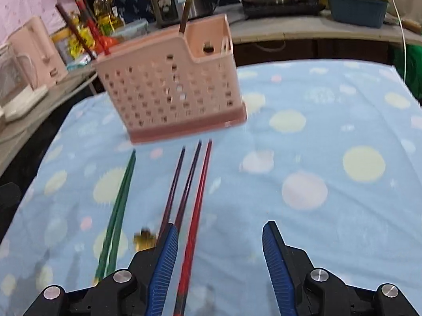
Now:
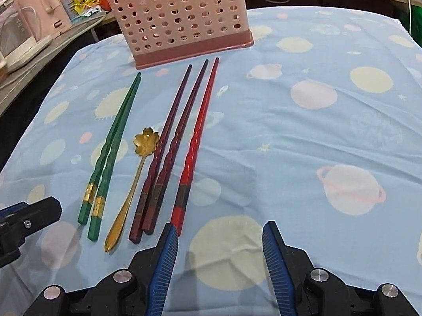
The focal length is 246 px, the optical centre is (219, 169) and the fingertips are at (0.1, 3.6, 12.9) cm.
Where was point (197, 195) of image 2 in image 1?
[193, 302]
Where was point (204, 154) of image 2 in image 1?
[198, 262]
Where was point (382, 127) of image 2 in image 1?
[368, 226]
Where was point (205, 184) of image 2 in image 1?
[200, 293]
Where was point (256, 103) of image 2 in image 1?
[247, 203]
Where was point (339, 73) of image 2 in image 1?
[332, 159]
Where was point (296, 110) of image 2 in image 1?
[286, 212]
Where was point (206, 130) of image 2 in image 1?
[200, 234]
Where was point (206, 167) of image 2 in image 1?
[201, 275]
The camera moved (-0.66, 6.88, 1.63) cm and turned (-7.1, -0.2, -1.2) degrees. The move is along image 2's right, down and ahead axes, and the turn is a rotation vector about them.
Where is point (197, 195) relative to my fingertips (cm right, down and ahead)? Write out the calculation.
In image 1: (193, 302)
Lens distortion: too large to triangulate
Depth ≈ 18.0 cm
Right of the camera = (x − centre x) × depth / focal length = (197 − 219) × 18.0 / 246 = -1.6 cm
Down from the camera = (y − centre y) × depth / focal length = (195 − 169) × 18.0 / 246 = 1.9 cm
Offset = (right, down, depth) − fingertips = (-1.6, 1.9, 18.0) − (0.1, 3.6, 12.9) = (-1.7, -1.7, 5.1) cm
Between the fingers? no
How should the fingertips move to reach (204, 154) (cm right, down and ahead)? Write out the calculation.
In image 1: (198, 262)
Lens distortion: too large to triangulate
Depth ≈ 20.3 cm
Right of the camera = (x − centre x) × depth / focal length = (204 − 219) × 20.3 / 246 = -1.2 cm
Down from the camera = (y − centre y) × depth / focal length = (154 − 169) × 20.3 / 246 = -1.2 cm
Offset = (right, down, depth) − fingertips = (-1.2, -1.2, 20.3) − (0.1, 3.6, 12.9) = (-1.3, -4.8, 7.4) cm
Between the fingers? no
